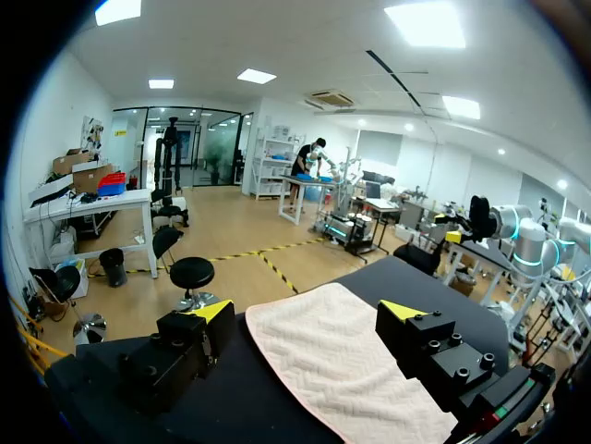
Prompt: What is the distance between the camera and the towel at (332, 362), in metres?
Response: 0.31

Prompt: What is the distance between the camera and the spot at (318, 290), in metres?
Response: 0.52

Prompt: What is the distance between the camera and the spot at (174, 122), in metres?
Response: 1.70

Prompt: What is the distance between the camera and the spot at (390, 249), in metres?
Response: 2.66

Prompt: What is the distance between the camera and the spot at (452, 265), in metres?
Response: 1.42

